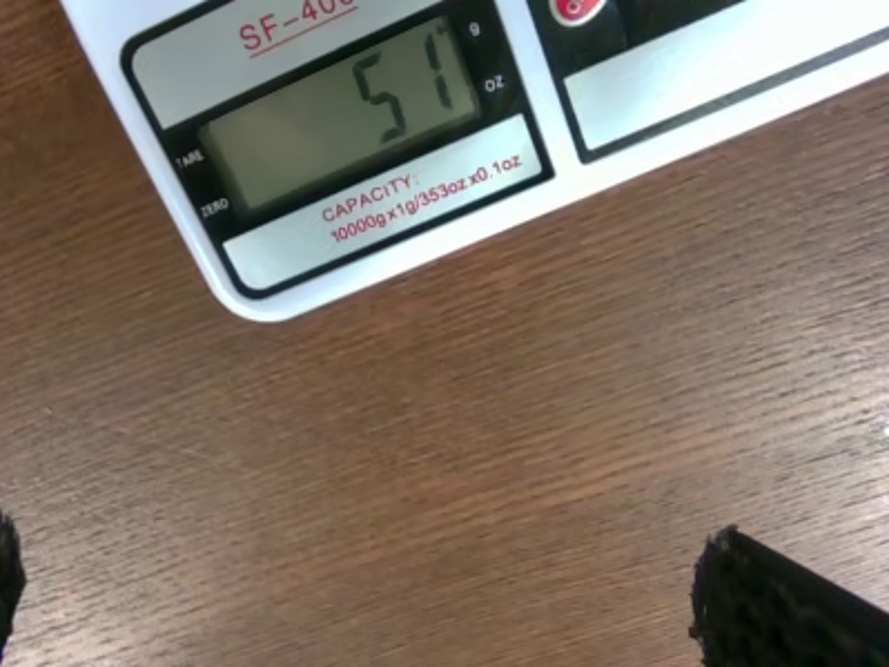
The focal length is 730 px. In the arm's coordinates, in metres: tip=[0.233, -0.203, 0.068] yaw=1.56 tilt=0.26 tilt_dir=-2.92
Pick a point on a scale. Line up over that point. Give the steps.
Scale: pixel (328, 175)
Spot straight below the gripper: (387, 388)
Offset right in the image ≈ -0.012 m
Offset up in the image ≈ 0.050 m
Image right, in the arm's axes = (cos(yaw), sin(yaw)) = (cos(1.56), sin(1.56)) = (0.011, 1.000)
Image up, in the arm's axes = (-sin(yaw), cos(yaw)) = (-1.000, 0.011)
Move = offset right × image right + offset up × image up = -0.012 × (0.011, 1.000) + 0.050 × (-1.000, 0.011) = (-0.050, -0.011) m
New position = tip + move = (0.233, -0.203) + (-0.050, -0.011) = (0.183, -0.214) m
Distance to move = √((-0.050)² + (-0.011)²) = 0.051 m
Lined up already (within 0.02 m)? 0.051 ≥ 0.02, so no
